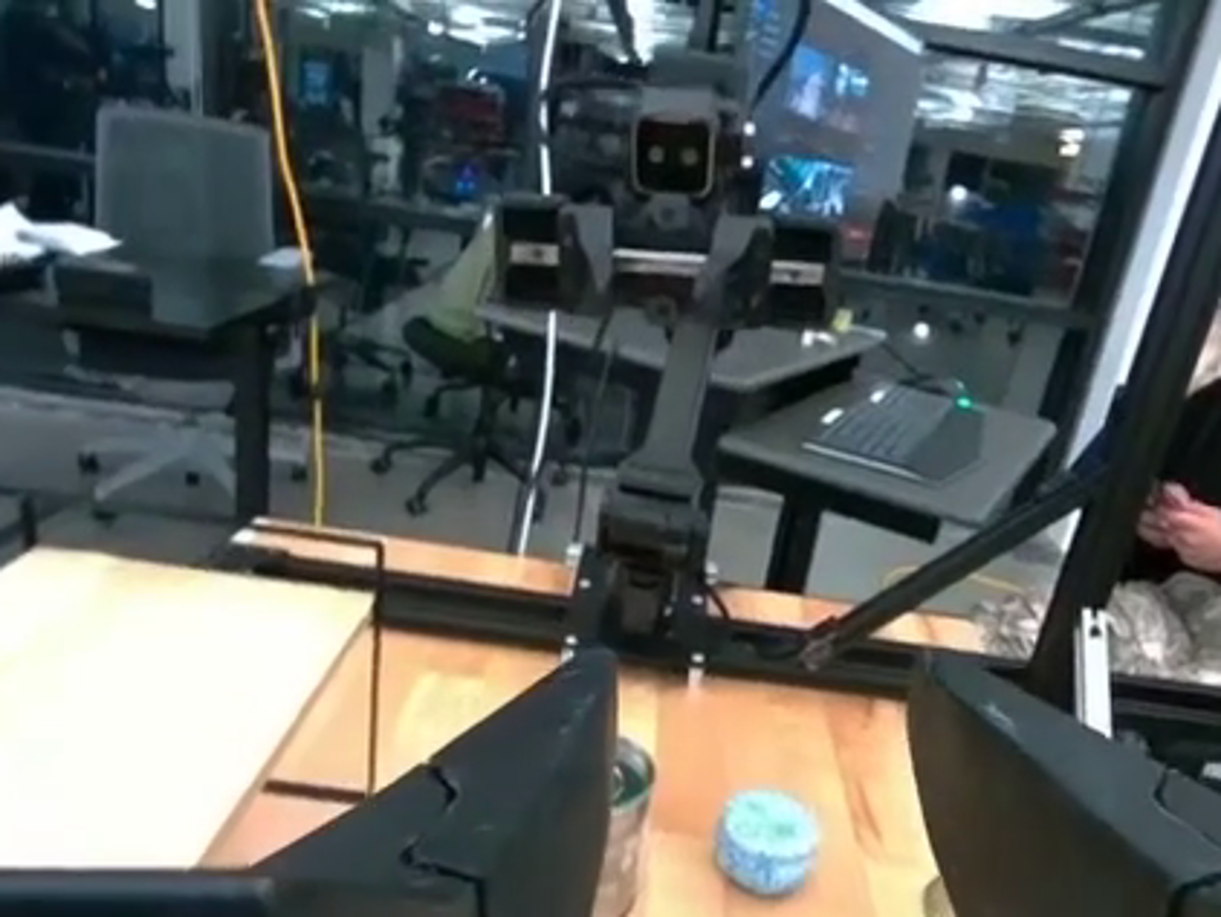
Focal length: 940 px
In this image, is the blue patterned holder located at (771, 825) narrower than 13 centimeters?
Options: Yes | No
Yes
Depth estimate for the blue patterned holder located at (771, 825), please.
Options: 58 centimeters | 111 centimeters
58 centimeters
